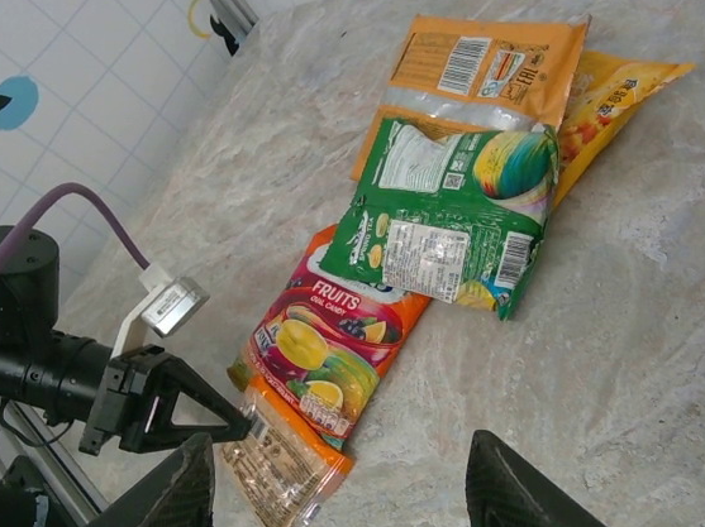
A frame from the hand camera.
Input: Splitting the image with a vertical line between the red-yellow packet seen at column 611, row 86 and the green packet seen at column 443, row 223, is the green packet seen at column 443, row 223 in the right or left part?
(A) right
(B) left
Output: B
Input: Tap the red-yellow packet seen at column 611, row 86 on its right side, camera view. Does the red-yellow packet seen at column 611, row 86 end up farther or closer, relative to the green packet seen at column 443, row 223?
(A) closer
(B) farther
Output: A
